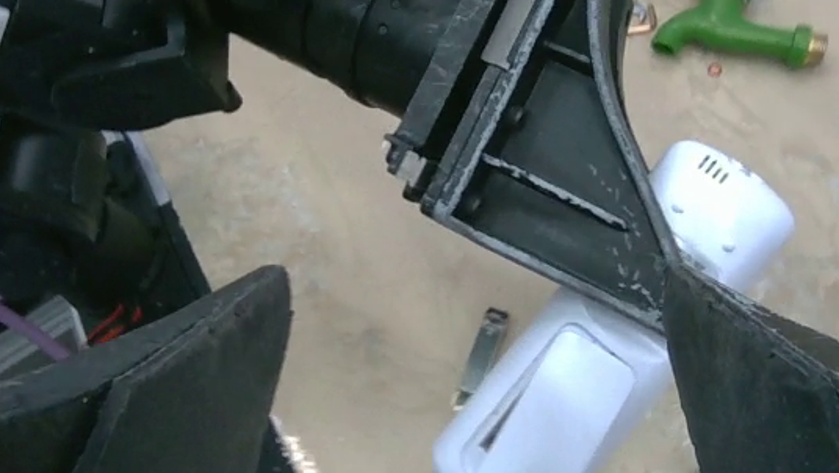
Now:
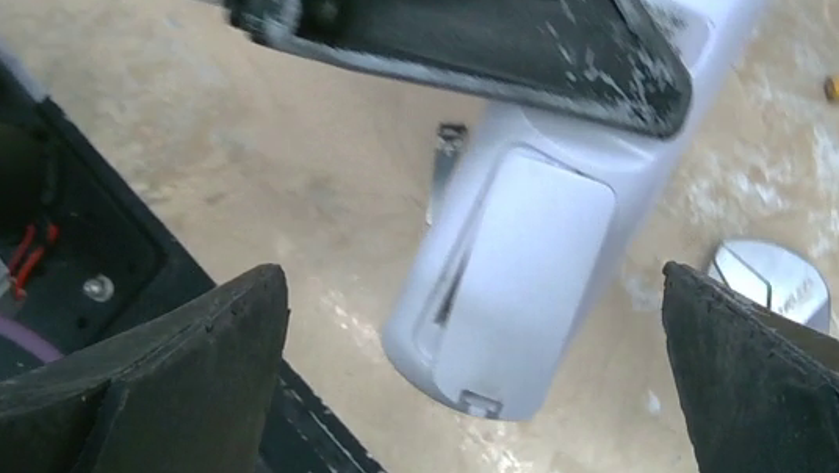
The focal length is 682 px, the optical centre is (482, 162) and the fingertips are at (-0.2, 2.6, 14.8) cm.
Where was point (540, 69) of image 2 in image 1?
[602, 275]
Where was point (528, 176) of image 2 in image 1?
[576, 348]
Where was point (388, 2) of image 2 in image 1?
[511, 208]
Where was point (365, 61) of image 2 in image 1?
[492, 242]
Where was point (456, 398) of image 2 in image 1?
out of view
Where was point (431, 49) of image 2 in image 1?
[533, 245]
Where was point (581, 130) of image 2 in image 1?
[620, 324]
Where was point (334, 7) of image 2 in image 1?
[477, 202]
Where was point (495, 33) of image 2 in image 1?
[576, 245]
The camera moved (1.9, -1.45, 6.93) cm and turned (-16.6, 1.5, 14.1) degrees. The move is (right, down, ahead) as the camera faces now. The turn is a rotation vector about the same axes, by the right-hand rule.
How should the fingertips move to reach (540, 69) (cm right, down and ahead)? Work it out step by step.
Match in image 1: (602, 275)
Lens distortion: small
With the camera's turn undone = (602, 275) rotated by (16.6, -1.5, -14.1) degrees = (583, 47)
Disparity in x = 583 − 540 = 43 px
Pixels from centre = 583 − 482 = 101 px
Depth = (focal length × move right − pixels from centre × move ahead) / disparity = (682 × 1.9 − 101 × 6.93) / 43 = (1295.8 − 699.93) / 43 = 595.87 / 43 = 13.9 cm
Right of the camera = (x − centre x) × depth / focal length = (540 − 482) × 13.9 / 682 = 1.2 cm
Down from the camera = (y − centre y) × depth / focal length = (69 − 162) × 13.9 / 682 = -1.9 cm
Offset = (right, down, depth) − fingertips = (1.2, -1.9, 13.9) − (-0.2, 2.6, 14.8) = (1.4, -4.5, -0.9) cm
Between the fingers? no
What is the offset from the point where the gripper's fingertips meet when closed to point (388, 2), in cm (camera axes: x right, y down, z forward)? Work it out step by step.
Match in image 1: (511, 208)
Lens distortion: small
With the camera's turn undone = (511, 208) rotated by (16.6, -1.5, -14.1) degrees = (479, 3)
Disparity in x = 479 − 388 = 91 px
Pixels from centre = 479 − 482 = -3 px
Depth = (focal length × move right − pixels from centre × move ahead) / disparity = (682 × 1.9 − (-3) × 6.93) / 91 = (1295.8 − (-20.79)) / 91 = 1316.59 / 91 = 14.5 cm
Right of the camera = (x − centre x) × depth / focal length = (388 − 482) × 14.5 / 682 = -2.0 cm
Down from the camera = (y − centre y) × depth / focal length = (2 − 162) × 14.5 / 682 = -3.4 cm
Offset = (right, down, depth) − fingertips = (-2.0, -3.4, 14.5) − (-0.2, 2.6, 14.8) = (-1.8, -6.0, -0.3) cm
Between the fingers? no
